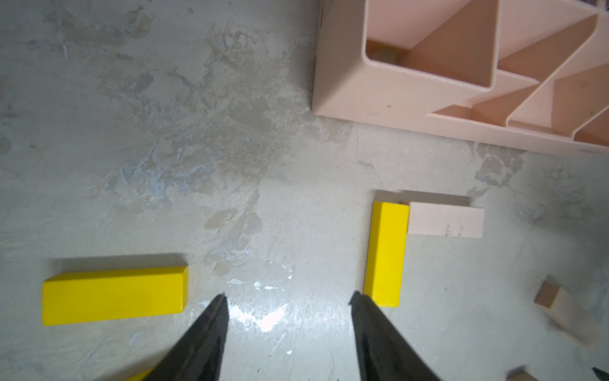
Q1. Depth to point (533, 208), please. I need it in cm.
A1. I'd say 24.6cm.

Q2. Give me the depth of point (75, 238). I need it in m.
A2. It's about 0.163m away.

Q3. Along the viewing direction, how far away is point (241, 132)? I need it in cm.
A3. 18.6cm from the camera.

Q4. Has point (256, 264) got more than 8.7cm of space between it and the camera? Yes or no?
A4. Yes.

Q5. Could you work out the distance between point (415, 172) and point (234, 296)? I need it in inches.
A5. Close to 8.1in.

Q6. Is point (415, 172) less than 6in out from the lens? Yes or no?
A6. No.

